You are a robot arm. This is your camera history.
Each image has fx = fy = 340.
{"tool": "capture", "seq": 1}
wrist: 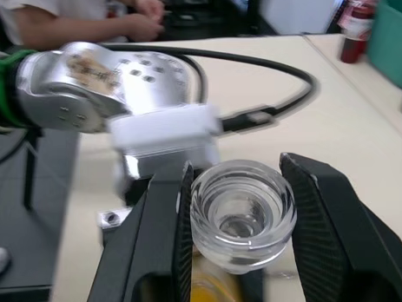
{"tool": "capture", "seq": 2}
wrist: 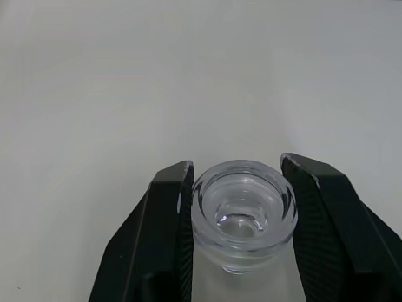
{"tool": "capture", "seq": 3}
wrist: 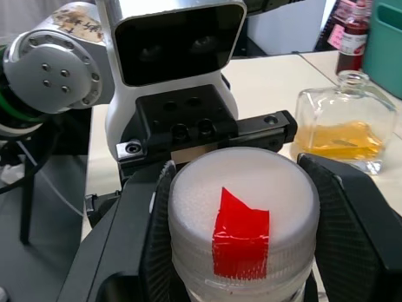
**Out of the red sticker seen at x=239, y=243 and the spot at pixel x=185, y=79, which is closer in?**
the red sticker seen at x=239, y=243

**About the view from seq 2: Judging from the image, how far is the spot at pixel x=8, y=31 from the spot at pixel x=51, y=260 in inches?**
5.0 in

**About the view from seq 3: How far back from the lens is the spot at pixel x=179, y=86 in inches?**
5.1 in

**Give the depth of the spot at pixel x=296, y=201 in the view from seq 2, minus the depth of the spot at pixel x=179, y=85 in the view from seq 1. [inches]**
-5.8 in

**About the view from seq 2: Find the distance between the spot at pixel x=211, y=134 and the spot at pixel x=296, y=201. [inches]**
2.3 in

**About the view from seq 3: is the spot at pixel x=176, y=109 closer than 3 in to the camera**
no

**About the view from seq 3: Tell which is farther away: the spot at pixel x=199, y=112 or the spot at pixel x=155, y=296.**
the spot at pixel x=199, y=112

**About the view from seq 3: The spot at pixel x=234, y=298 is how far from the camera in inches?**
3.0 in

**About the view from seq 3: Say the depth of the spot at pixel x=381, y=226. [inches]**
2.5 in

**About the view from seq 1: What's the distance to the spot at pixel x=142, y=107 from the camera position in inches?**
8.5 in

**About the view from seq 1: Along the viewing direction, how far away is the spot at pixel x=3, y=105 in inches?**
9.8 in

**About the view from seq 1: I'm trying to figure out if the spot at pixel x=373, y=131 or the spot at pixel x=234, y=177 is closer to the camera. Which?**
the spot at pixel x=234, y=177

